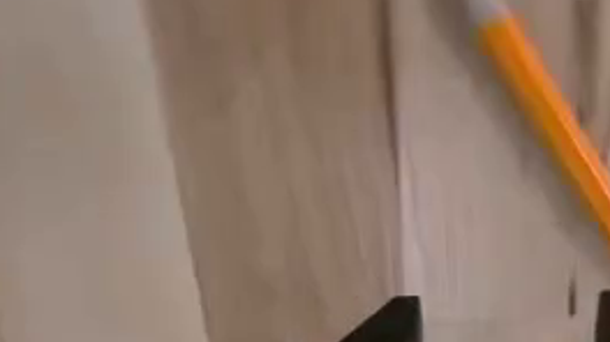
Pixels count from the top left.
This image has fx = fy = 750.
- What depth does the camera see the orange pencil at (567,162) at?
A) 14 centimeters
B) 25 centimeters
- A
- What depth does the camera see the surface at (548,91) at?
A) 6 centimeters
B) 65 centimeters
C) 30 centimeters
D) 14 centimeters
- D
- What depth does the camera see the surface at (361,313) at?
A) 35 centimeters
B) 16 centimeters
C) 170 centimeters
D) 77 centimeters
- B
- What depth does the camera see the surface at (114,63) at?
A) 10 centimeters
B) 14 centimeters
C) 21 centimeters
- B
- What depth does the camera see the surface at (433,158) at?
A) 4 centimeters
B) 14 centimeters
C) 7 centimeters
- B
